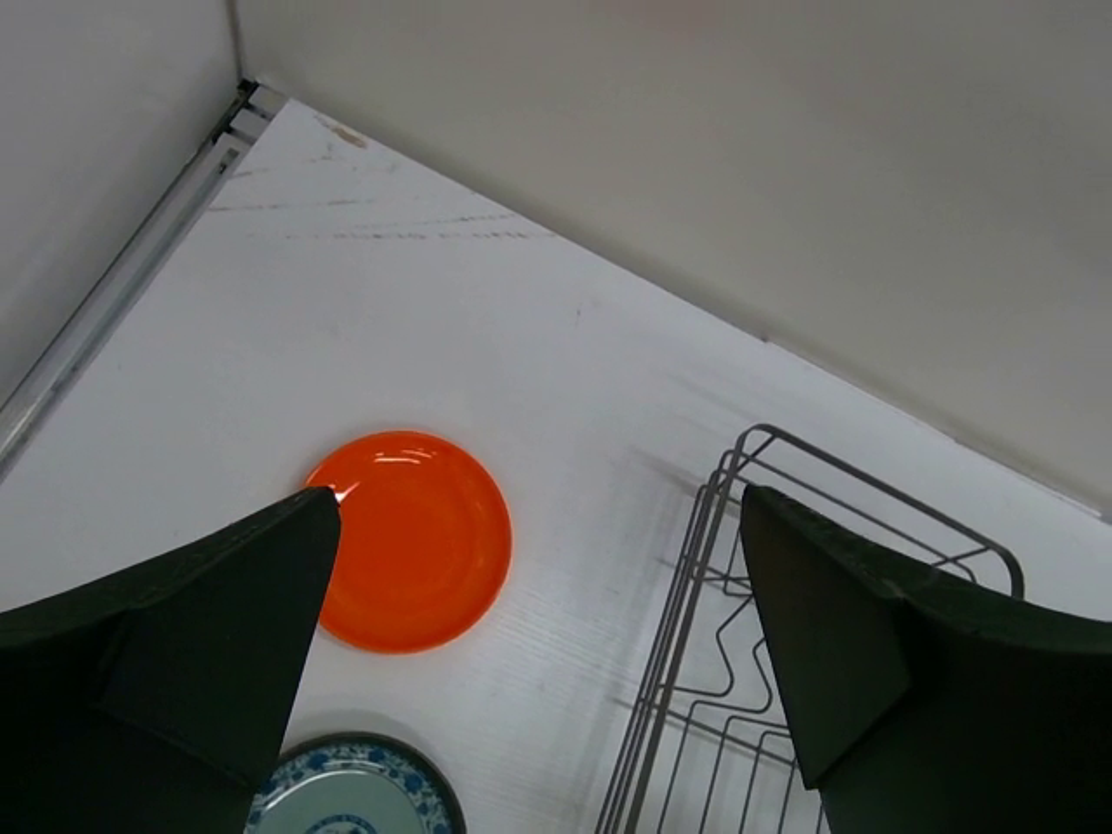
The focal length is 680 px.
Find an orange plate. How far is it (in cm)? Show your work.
Pixel: (412, 541)
Endpoints: (399, 431), (424, 650)
Apparent size = sqrt((424 - 399)^2 + (650 - 431)^2) = 220 px
True size ≈ 15.3 cm
Distance = focal length * true size / apparent size = 680 * 15.3 / 220 = 47.3 cm
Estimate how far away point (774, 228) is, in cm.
53.1
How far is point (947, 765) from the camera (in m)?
0.07
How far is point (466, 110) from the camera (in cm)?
52.8
